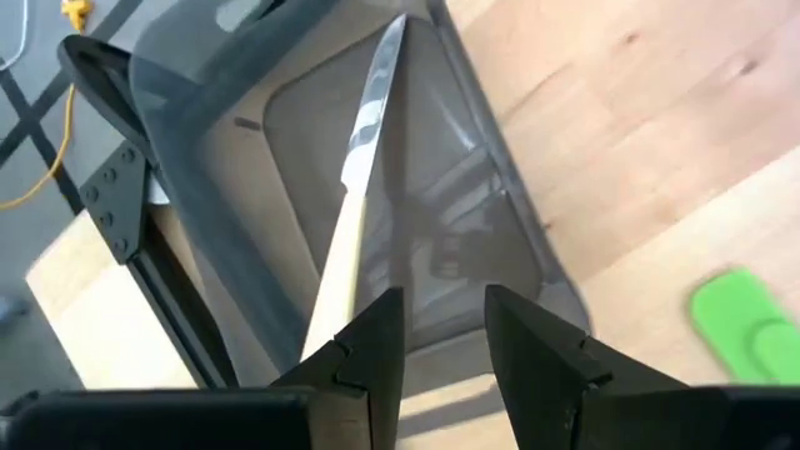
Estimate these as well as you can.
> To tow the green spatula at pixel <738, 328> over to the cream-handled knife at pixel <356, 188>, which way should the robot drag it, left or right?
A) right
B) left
B)
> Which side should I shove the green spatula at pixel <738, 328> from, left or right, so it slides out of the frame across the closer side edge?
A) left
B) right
A)
